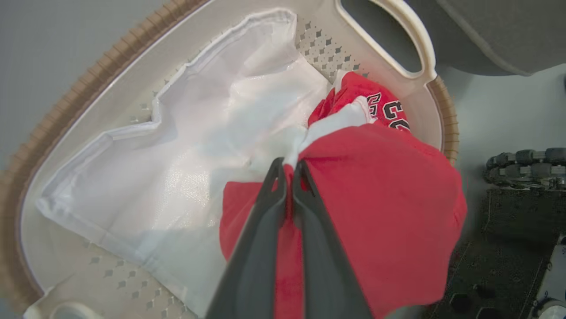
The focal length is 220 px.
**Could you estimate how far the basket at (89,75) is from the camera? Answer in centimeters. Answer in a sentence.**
I'd say 12.9 centimetres.

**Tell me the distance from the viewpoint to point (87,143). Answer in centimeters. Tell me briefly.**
Depth: 14.9 centimetres.

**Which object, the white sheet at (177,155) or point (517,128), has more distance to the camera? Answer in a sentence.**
Point (517,128) sits farther back.

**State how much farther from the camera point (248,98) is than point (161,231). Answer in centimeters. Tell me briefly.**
About 4.2 centimetres further away.

